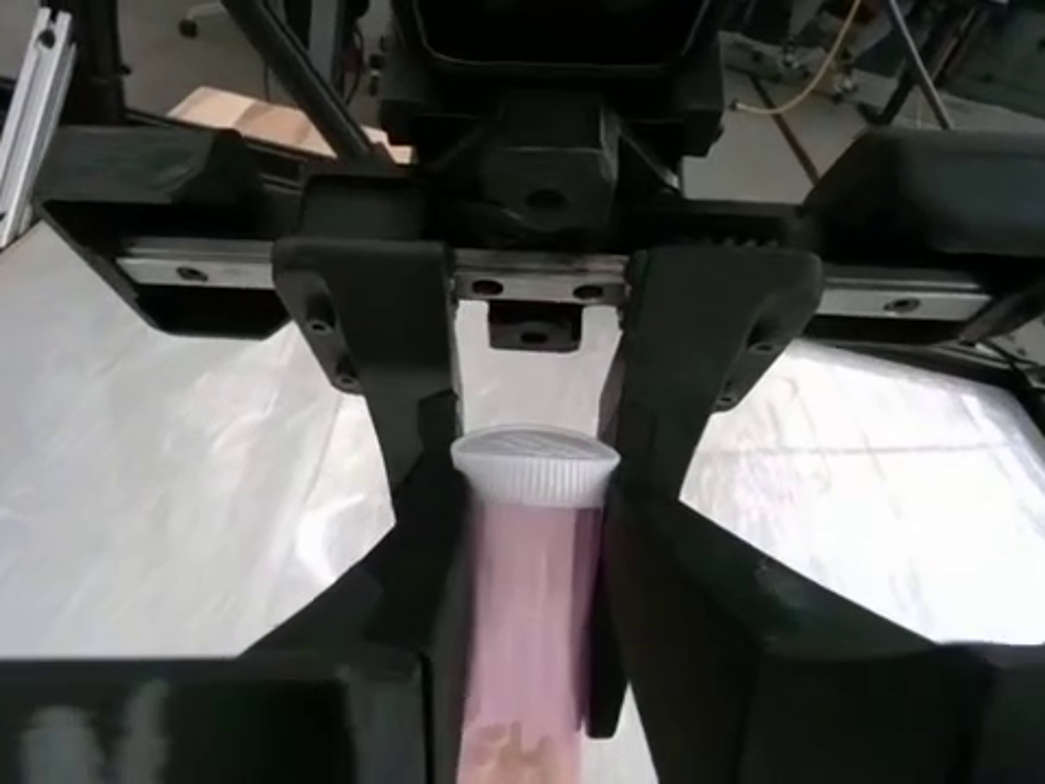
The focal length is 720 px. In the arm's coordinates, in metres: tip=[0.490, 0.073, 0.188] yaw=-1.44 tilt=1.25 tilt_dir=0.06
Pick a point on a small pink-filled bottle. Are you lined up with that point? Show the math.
Small pink-filled bottle: at (538, 469)
Where the gripper would land if lowered straight down: (552, 510)
Offset right in the image ≈ -0.006 m
Offset up in the image ≈ -0.007 m, after correcting for the viewing angle (in raw pixels, the point is above the landing spot)
Image right, in the arm's axes = (cos(yaw), sin(yaw)) = (cos(-1.44), sin(-1.44)) = (0.130, -0.991)
Image up, in the arm's axes = (-sin(yaw), cos(yaw)) = (0.991, 0.130)
Move = offset right * image right + offset up * image up = -0.006 * (0.130, -0.991) + (-0.007) * (0.991, 0.130) = (-0.008, 0.005) m
Goal = tip + move = (0.490, 0.073) + (-0.008, 0.005) = (0.482, 0.078) m
Distance to move = sqrt((-0.008)^2 + 0.005^2) = 0.009 m
Lined up (within 0.02 m)? 0.009 < 0.02, so yes
